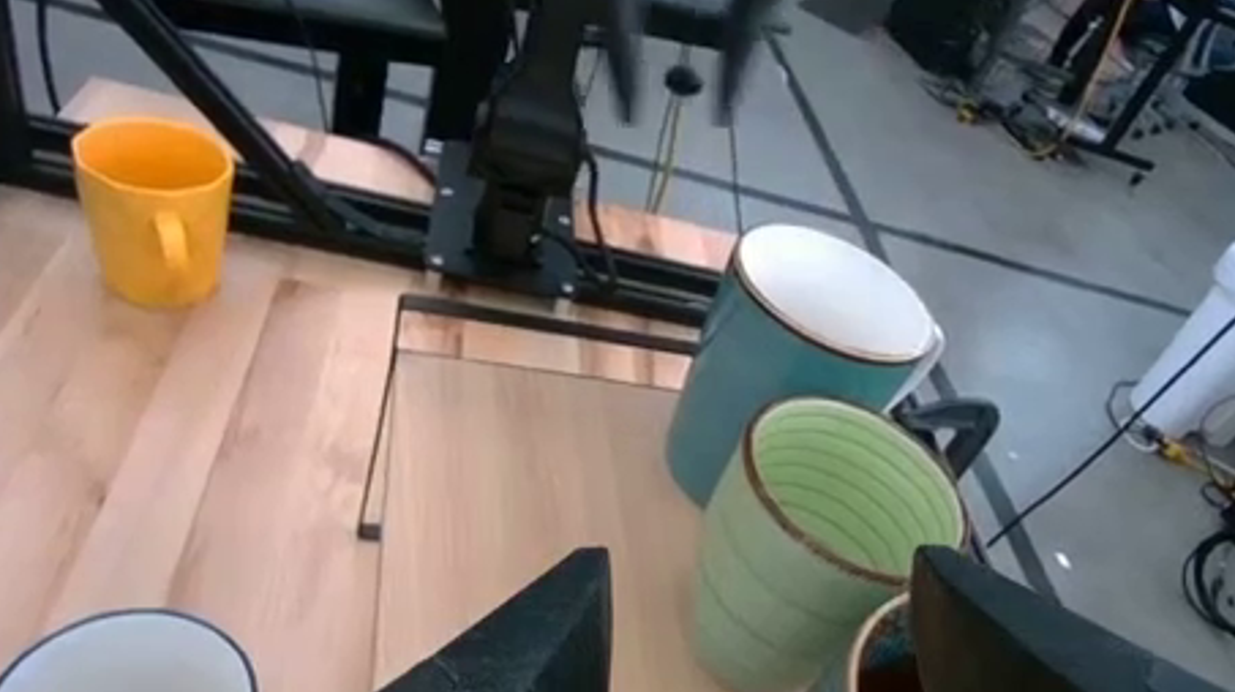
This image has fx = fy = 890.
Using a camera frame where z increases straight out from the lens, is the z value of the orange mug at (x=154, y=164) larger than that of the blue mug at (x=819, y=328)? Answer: Yes
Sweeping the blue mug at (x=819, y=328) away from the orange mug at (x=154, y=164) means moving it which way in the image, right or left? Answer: Right
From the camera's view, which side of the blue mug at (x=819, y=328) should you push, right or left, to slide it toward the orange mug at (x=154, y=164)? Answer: Right
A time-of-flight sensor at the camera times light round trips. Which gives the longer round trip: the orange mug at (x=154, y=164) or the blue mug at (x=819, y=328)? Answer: The orange mug
